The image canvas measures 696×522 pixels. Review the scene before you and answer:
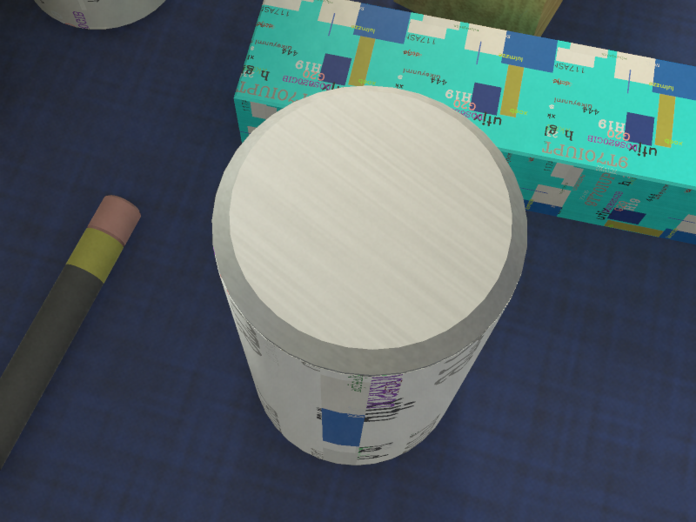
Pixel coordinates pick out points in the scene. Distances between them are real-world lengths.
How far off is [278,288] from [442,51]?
0.15 meters

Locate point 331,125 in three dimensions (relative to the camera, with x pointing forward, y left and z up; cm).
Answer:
(19.0, 0.3, 2.9)

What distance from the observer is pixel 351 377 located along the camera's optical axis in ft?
0.58

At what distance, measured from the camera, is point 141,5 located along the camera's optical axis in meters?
0.33

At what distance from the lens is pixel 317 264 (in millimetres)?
178

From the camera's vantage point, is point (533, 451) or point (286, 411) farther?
point (533, 451)

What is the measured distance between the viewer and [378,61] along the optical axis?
0.29m

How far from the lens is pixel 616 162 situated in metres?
0.28

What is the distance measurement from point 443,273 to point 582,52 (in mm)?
152

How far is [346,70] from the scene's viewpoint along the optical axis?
29.3 cm

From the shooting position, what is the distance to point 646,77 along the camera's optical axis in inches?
11.59

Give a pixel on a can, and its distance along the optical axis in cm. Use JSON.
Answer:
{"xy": [365, 264], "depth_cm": 17.8}

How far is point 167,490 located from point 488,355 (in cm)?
11.3

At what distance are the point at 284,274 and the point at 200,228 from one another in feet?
0.47

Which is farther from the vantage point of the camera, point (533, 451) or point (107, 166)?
point (107, 166)

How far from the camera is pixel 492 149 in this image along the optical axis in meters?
0.19

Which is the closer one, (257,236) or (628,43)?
(257,236)

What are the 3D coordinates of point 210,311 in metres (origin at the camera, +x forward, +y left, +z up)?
(0.302, 0.046, -0.017)
